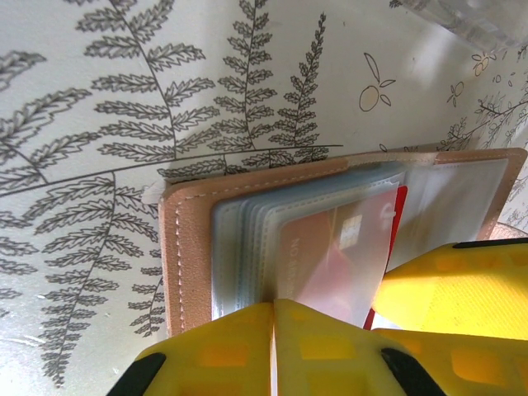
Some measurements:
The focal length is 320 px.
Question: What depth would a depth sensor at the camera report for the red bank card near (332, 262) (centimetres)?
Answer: 9.9 cm

